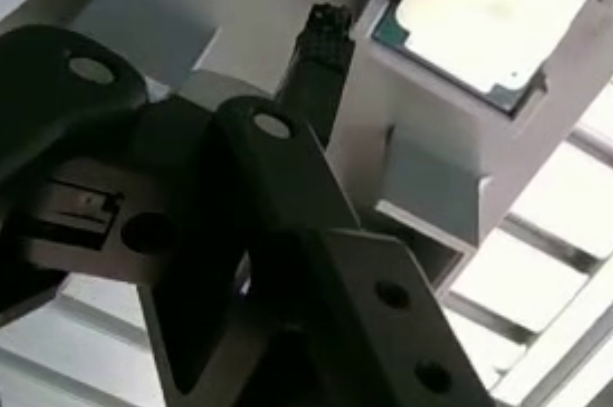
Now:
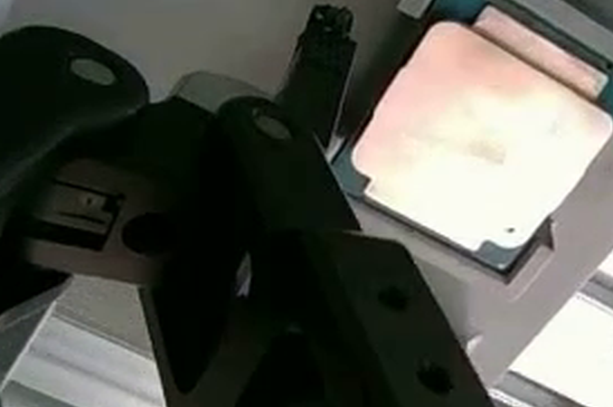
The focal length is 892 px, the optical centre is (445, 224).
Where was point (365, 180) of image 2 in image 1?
[406, 33]
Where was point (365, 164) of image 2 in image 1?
[407, 18]
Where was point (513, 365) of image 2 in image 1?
[514, 206]
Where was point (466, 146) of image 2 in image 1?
[481, 4]
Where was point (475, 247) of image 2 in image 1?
[486, 90]
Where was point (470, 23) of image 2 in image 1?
out of view
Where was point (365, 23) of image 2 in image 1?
out of view
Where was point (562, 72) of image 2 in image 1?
out of view
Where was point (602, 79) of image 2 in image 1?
out of view
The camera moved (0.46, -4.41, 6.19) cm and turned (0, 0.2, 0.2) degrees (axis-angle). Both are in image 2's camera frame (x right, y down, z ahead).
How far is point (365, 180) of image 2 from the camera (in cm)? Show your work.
In image 1: (406, 33)
Lens distortion: small
Without the rotation = (406, 33) rotated by (0, -0.2, -0.2) degrees = (402, 33)
Shift in y = 33 - 180 = -147 px
Pixels from centre = 33 - 224 = -191 px
Depth = (focal length * move down - pixels from centre * move ahead) / shift = (892 * (-4.41) - (-191) * 6.19) / (-147) = (-3933.72 - (-1182.29)) / (-147) = -2751.43 / (-147) = 18.7 cm
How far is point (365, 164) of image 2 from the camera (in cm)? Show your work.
In image 1: (407, 18)
Lens distortion: small
Without the rotation = (407, 18) rotated by (0, -0.2, -0.2) degrees = (403, 18)
Shift in y = 18 - 164 = -146 px
Pixels from centre = 18 - 224 = -206 px
Depth = (focal length * move down - pixels from centre * move ahead) / shift = (892 * (-4.41) - (-206) * 6.19) / (-146) = (-3933.72 - (-1275.14)) / (-146) = -2658.58 / (-146) = 18.2 cm
